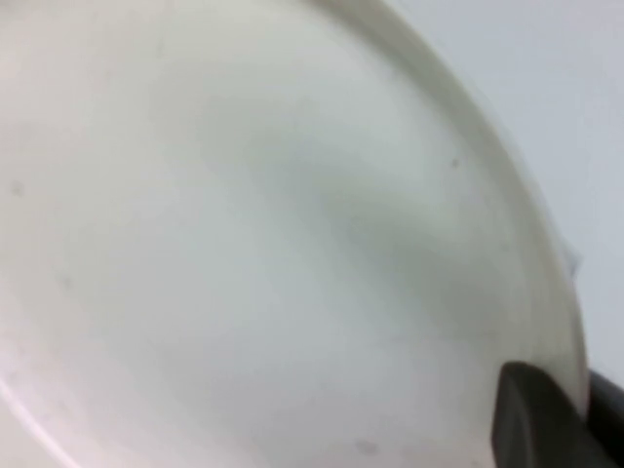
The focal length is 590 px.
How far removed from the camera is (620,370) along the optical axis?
0.539m

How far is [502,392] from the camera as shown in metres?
0.110

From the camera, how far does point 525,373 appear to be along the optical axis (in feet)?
0.343

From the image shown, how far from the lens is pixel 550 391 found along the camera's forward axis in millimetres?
98

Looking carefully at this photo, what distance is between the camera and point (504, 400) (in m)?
0.108

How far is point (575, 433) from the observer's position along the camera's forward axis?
8.5 cm

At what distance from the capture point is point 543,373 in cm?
10.4

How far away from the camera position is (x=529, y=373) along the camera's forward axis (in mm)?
104

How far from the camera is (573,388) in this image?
100 millimetres
